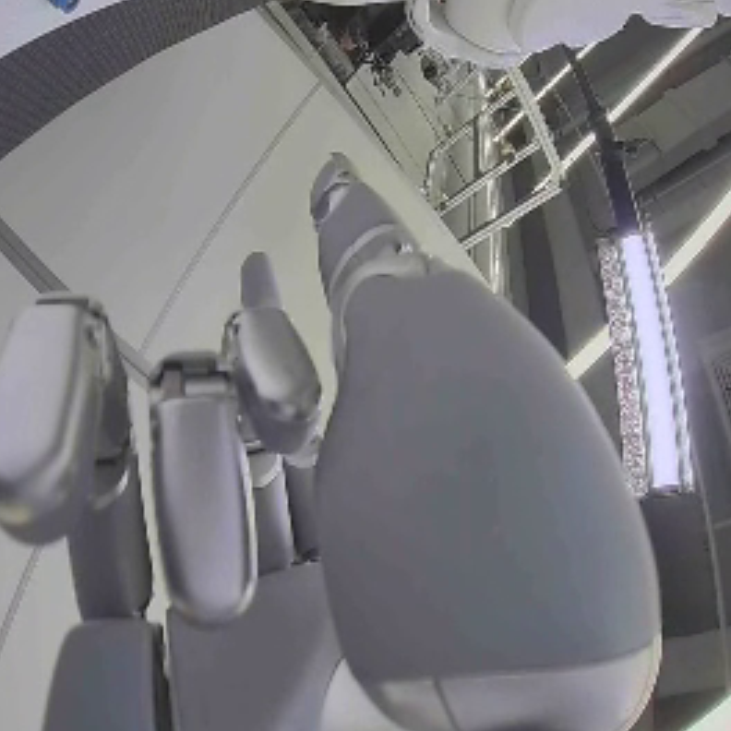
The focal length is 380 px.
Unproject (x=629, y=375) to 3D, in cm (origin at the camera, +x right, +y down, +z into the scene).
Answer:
(43.7, 1.8, 53.3)

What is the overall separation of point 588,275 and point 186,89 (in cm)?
280.3

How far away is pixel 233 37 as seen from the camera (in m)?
0.98

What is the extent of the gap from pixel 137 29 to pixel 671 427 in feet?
2.79

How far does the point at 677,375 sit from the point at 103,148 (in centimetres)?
139.0

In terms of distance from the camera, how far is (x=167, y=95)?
3.025 ft

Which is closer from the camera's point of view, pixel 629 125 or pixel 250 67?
pixel 250 67

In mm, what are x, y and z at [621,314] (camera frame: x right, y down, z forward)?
(442, -65, 557)

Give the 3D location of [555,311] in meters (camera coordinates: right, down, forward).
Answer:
(1.528, -0.333, 2.786)

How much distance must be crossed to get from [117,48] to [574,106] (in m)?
4.45

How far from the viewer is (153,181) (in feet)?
3.20

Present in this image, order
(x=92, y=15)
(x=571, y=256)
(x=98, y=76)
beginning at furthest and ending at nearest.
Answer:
(x=571, y=256) > (x=98, y=76) > (x=92, y=15)

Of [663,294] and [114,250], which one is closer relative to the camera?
[663,294]

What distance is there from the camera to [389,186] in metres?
1.24

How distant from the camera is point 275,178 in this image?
1270 millimetres

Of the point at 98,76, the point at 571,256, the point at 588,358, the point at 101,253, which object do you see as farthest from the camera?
the point at 571,256

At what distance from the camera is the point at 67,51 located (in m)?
0.23

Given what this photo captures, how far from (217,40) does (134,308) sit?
73.3cm

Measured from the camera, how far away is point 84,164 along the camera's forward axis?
817 mm

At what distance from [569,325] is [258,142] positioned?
2.48 m

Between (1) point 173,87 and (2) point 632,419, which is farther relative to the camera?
(1) point 173,87

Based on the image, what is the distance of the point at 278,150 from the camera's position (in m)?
1.24

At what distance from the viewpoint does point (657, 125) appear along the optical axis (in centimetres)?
252.8
